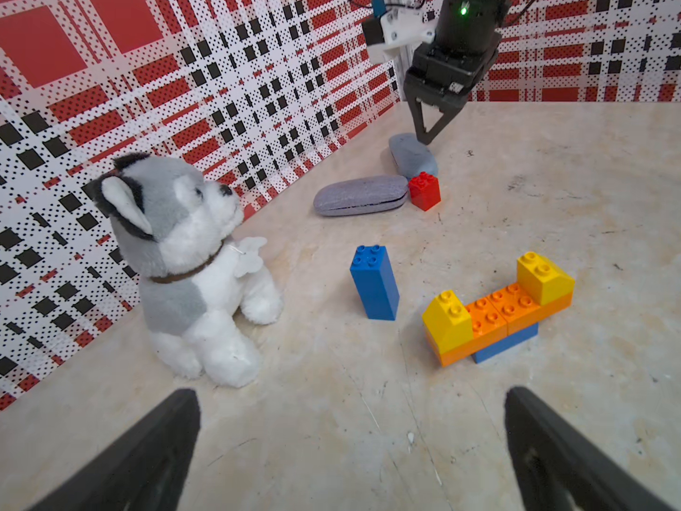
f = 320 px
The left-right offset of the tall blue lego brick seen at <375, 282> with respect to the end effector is 2.8 centimetres to the right.
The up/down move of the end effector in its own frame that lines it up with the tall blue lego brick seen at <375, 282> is 10.7 centimetres down.
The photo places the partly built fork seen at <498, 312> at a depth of 28.1 centimetres.
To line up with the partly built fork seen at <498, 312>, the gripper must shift right.
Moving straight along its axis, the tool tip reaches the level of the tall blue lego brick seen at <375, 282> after 20.0 centimetres.
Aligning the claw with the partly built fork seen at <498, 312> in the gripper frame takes 13.2 centimetres to the right and 10.4 centimetres down.
